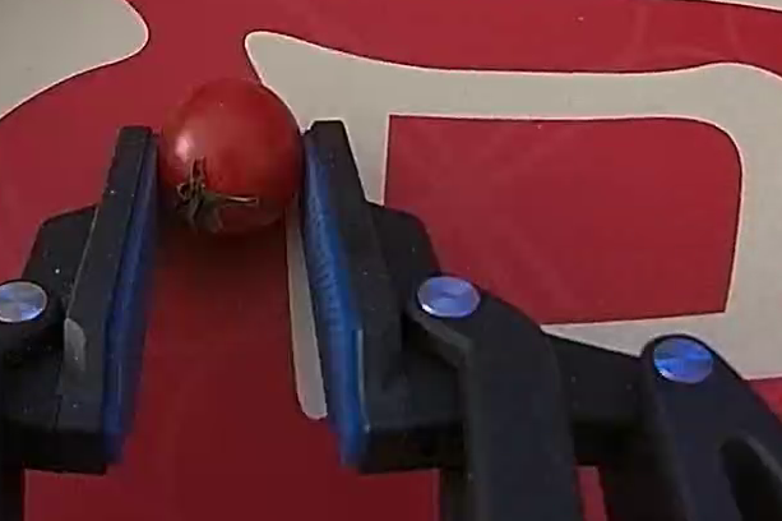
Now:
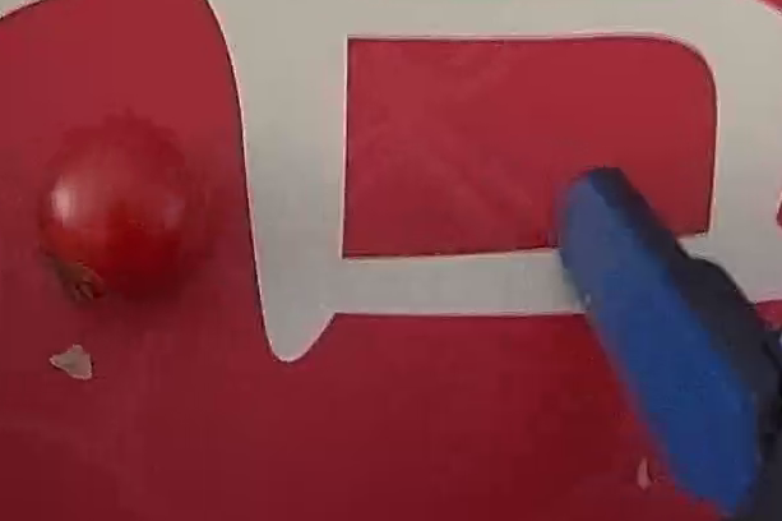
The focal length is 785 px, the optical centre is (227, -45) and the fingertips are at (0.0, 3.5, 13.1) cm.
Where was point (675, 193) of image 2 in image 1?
[695, 272]
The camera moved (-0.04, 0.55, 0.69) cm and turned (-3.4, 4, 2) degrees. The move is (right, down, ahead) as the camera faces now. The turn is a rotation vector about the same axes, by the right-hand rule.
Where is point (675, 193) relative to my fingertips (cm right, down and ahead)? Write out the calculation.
Match in image 1: (695, 272)
Lens distortion: too large to triangulate
Depth by eye ≈ 11.2 cm
Right of the camera ≈ 7.5 cm
Down from the camera ≈ 4.0 cm
Offset = (right, down, depth) - fingertips = (7.5, 4.0, 11.2) - (0.0, 3.5, 13.1) = (7.5, 0.5, -1.9) cm
Between the fingers? no
